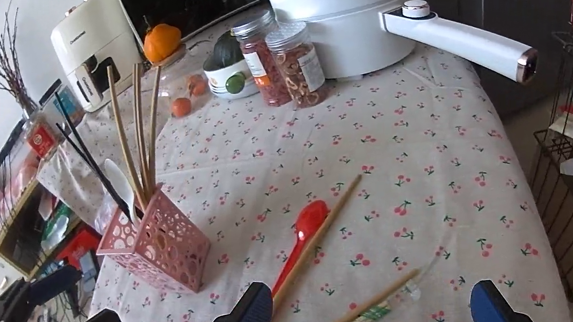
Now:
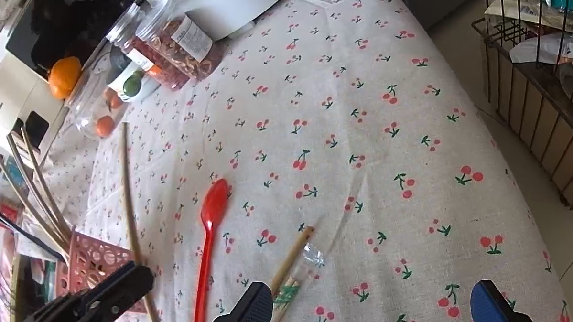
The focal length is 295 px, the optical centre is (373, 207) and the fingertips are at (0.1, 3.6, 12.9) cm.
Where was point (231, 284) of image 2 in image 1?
[313, 290]
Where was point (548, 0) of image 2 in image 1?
out of view
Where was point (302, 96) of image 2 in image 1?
[408, 157]
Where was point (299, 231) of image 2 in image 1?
[393, 263]
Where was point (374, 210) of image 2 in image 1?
[458, 260]
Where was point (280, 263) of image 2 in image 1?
[373, 285]
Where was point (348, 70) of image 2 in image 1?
[449, 149]
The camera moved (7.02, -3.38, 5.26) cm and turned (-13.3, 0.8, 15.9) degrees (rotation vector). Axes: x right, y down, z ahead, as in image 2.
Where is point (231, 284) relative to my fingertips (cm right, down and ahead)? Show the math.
In image 1: (313, 290)
Lens distortion: too large to triangulate
Depth by eye: about 20.8 cm
Right of the camera: about -11.2 cm
Down from the camera: about 6.1 cm
From the fingertips = (right, down, depth) - fingertips = (-11.2, 6.1, 20.8) - (0.1, 3.6, 12.9) = (-11.3, 2.5, 7.9) cm
If I closed now, would that point be between the fingertips? no
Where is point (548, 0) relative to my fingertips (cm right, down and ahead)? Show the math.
In image 1: out of view, so can't triangulate
Depth by eye: about 17.1 cm
Right of the camera: about 14.9 cm
Down from the camera: about -17.6 cm
From the fingertips = (right, down, depth) - fingertips = (14.9, -17.6, 17.1) - (0.1, 3.6, 12.9) = (14.8, -21.2, 4.2) cm
If I closed now, would that point be between the fingertips? no
